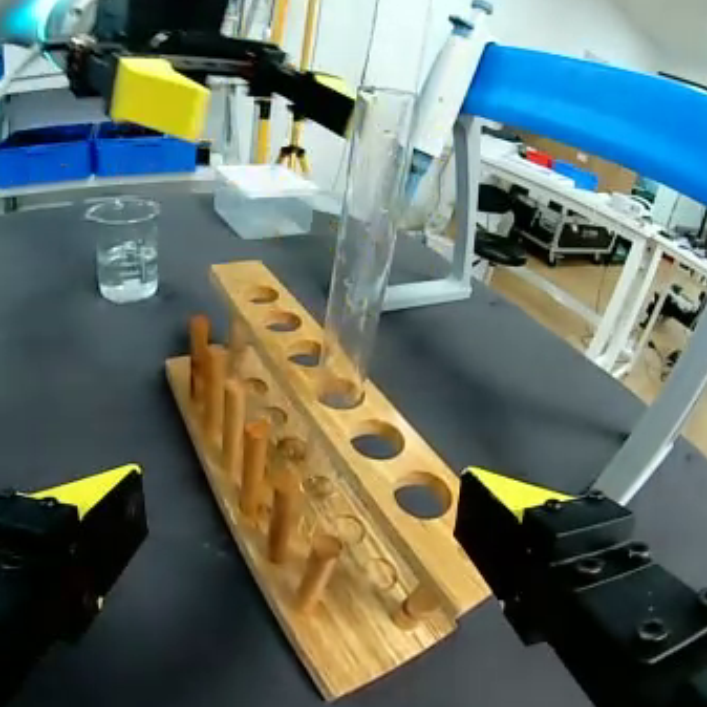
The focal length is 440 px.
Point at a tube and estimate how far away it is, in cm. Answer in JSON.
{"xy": [376, 152], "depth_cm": 13.8}
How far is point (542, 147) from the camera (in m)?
2.759
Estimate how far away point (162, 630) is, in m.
0.158
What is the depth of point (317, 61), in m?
2.205
